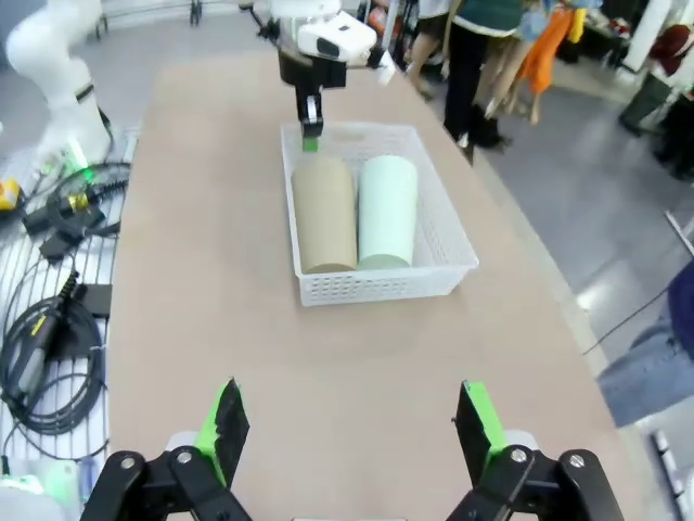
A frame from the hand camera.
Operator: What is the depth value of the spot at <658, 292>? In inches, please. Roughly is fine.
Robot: around 71 inches
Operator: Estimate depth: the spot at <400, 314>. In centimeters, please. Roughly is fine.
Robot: around 48 centimeters
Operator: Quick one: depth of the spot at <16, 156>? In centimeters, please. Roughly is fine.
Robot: around 75 centimeters
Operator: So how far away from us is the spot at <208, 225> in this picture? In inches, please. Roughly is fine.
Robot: around 20 inches
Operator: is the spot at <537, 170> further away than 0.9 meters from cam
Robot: yes
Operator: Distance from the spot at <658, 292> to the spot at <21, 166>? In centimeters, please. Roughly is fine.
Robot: around 288 centimeters
